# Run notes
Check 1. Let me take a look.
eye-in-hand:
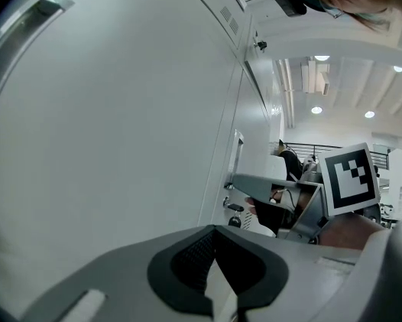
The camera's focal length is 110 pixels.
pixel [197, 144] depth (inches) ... 5
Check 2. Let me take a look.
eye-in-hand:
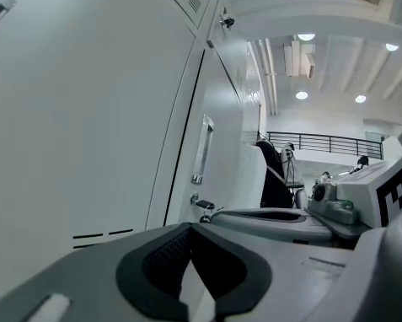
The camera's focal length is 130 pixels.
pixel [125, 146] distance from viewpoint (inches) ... 4
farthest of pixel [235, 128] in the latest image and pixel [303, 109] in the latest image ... pixel [303, 109] in the latest image
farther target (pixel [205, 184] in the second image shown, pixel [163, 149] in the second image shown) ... pixel [205, 184] in the second image shown
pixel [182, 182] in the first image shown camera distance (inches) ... 5
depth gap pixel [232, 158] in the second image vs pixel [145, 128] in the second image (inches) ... 10
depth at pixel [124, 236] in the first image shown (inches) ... 3
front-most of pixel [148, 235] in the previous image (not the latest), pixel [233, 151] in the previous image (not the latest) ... pixel [148, 235] in the previous image (not the latest)
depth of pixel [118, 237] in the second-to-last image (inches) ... 3
